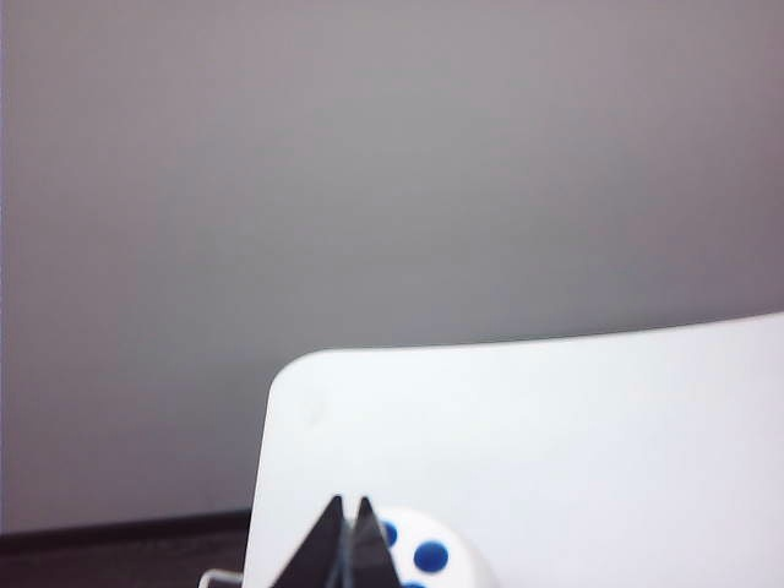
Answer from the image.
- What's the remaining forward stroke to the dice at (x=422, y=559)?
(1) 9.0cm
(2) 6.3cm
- (1)
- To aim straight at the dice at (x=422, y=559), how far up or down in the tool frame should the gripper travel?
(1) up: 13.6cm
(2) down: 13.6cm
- (2)
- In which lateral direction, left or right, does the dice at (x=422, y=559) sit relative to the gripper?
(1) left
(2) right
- (2)
